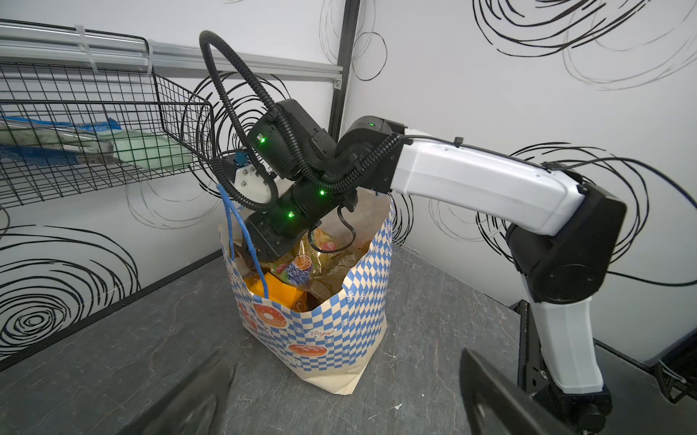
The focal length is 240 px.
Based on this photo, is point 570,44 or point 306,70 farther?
point 306,70

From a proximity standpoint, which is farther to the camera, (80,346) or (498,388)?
(80,346)

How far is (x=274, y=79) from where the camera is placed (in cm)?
59.8

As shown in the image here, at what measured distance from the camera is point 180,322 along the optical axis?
47.4cm

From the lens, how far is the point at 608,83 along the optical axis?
473 millimetres

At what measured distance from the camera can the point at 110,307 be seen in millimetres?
492

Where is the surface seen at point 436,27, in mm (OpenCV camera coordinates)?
(222, -450, 600)

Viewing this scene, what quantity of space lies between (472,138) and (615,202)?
0.47 metres

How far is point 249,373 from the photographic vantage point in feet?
1.40

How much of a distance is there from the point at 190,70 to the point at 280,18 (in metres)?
0.23

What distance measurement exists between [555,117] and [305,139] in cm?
58.6

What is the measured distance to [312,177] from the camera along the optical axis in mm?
267

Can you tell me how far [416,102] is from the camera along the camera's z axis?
683mm

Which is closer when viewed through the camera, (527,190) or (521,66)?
(527,190)

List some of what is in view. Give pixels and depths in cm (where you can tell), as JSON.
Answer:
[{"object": "crinkly gold packet", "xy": [324, 259], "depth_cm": 41.1}, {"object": "plain orange packet", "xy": [280, 290], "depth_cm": 33.2}, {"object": "bag", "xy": [339, 323], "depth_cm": 30.2}, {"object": "blue cord handle", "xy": [251, 247]}]

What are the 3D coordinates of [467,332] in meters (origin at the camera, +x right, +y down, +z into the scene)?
(0.287, 0.248, 0.578)

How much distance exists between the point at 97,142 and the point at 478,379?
369 millimetres

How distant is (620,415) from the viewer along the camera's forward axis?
48.6cm
